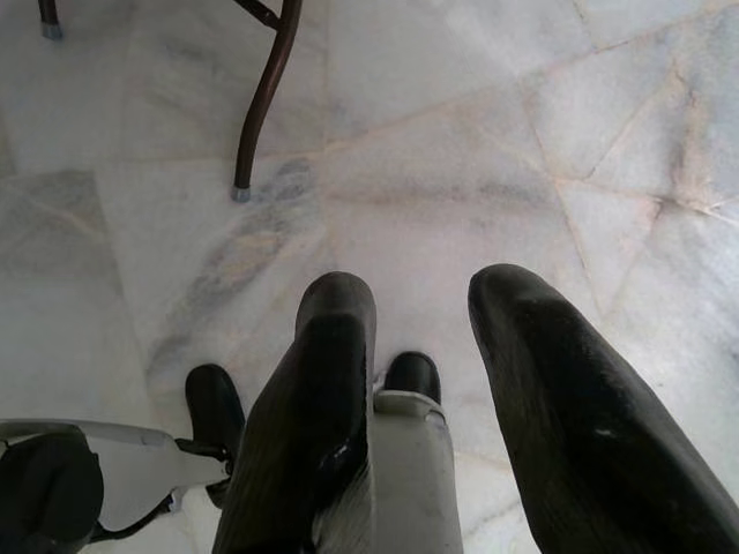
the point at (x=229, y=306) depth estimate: 64.9cm
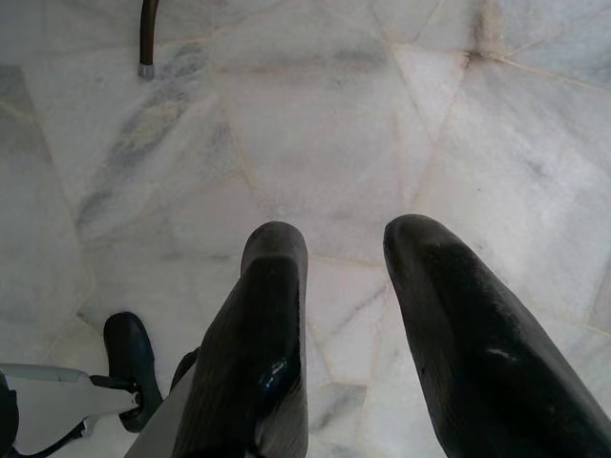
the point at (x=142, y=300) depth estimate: 64.7cm
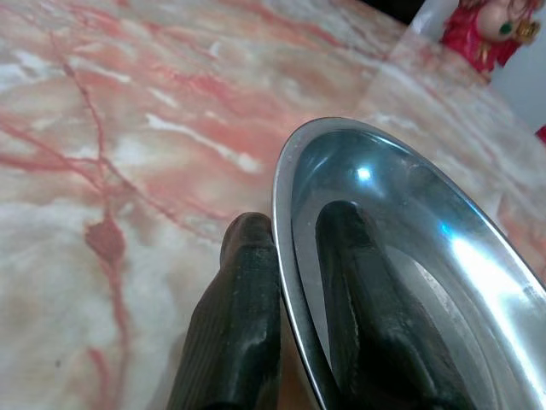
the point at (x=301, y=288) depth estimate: 8.3cm
